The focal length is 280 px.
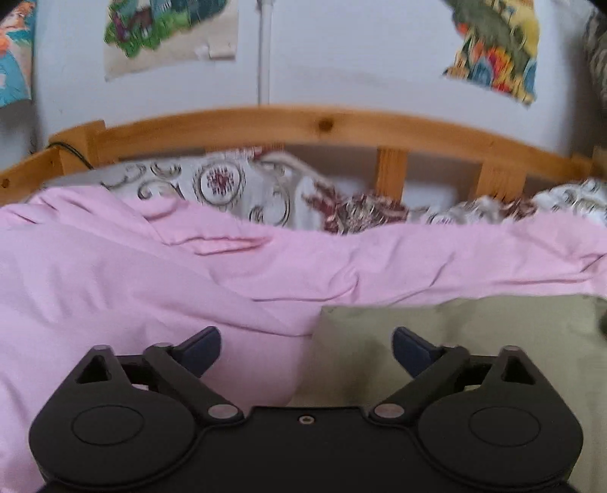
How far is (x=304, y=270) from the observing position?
0.303 meters

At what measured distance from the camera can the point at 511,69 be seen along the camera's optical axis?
1.118 ft

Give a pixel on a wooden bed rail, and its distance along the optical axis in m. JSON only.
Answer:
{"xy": [304, 125], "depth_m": 0.362}

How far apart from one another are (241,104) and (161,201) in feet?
0.770

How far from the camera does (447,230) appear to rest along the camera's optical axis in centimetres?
36.1

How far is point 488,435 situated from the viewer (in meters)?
0.043

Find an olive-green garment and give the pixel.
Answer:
[455,334]

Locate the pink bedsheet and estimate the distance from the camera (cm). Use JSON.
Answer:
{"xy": [133, 284], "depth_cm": 17.8}

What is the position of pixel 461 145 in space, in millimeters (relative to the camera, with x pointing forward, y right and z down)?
(374, 240, -182)

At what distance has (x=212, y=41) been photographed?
323mm

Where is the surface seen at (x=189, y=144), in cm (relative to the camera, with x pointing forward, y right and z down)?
(35.8, -17.5, -16.9)

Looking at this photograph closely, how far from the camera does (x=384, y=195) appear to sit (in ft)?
1.395

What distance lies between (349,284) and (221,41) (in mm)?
410

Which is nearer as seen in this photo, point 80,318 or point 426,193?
point 80,318

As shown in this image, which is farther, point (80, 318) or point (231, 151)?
point (231, 151)

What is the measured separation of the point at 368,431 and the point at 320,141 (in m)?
0.381

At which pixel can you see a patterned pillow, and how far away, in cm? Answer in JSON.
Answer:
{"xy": [228, 190], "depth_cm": 31.8}

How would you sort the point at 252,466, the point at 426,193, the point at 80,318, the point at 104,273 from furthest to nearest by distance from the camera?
the point at 426,193
the point at 104,273
the point at 80,318
the point at 252,466

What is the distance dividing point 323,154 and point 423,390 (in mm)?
391

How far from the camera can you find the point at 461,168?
1.371 feet

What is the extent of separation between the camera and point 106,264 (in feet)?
0.555
